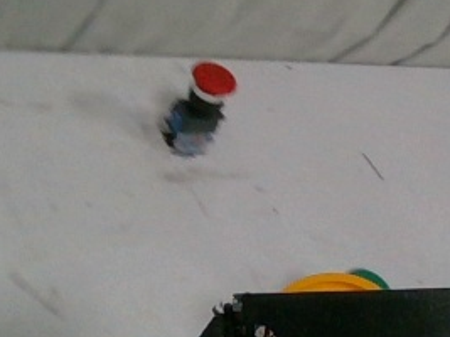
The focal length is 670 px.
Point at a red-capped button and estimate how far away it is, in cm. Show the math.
Pixel: (213, 78)
Endpoints: (193, 69), (235, 90)
Apparent size = sqrt((235 - 193)^2 + (90 - 69)^2) = 47 px
Real size ≈ 3.7 cm
Depth = focal length * real size / apparent size = 670 * 3.7 / 47 = 52.7 cm
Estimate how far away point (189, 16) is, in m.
0.610
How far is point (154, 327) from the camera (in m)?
0.435
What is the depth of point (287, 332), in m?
0.084
